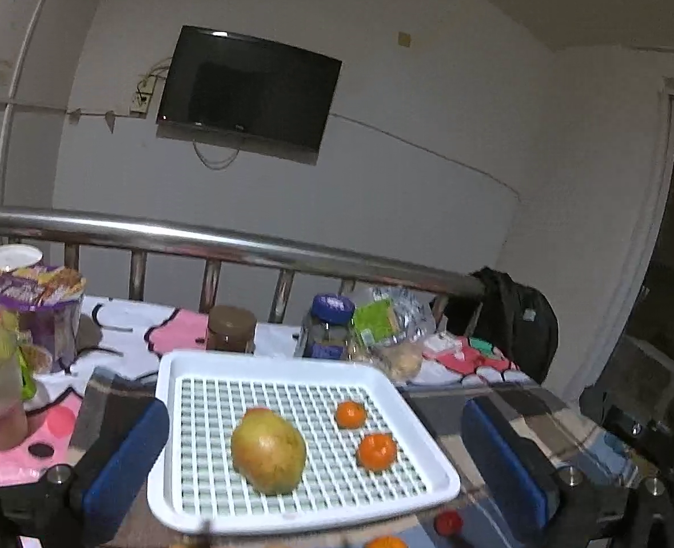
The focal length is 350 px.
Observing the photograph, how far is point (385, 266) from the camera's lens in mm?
742

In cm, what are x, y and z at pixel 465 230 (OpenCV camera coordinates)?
(80.8, -27.8, 210.7)

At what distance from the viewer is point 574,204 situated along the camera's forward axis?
178.9 centimetres

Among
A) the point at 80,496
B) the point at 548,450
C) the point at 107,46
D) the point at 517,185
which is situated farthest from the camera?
the point at 517,185

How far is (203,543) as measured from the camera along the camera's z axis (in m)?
0.213

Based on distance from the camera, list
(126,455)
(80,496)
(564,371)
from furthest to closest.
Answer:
(564,371)
(126,455)
(80,496)

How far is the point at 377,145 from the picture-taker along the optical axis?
1739 mm

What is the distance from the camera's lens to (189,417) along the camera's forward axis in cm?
34.1

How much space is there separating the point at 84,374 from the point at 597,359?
7.107ft

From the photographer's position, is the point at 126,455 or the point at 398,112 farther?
the point at 398,112

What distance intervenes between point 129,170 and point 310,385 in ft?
4.733

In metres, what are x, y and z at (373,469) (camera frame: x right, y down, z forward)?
(0.042, 0.208, 0.335)

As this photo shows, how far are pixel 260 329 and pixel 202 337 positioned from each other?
4.69 inches

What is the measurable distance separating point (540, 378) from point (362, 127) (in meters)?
1.391

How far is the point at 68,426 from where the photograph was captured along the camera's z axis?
0.863 feet

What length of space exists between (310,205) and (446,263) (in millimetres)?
954

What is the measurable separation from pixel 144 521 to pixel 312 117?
1601mm

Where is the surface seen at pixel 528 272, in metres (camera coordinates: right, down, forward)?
(1.256, -0.026, 2.060)

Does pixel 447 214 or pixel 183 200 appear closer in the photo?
pixel 183 200

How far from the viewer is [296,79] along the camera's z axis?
1414mm

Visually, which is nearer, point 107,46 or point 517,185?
point 107,46

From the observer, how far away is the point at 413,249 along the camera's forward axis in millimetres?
2021

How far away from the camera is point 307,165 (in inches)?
65.34
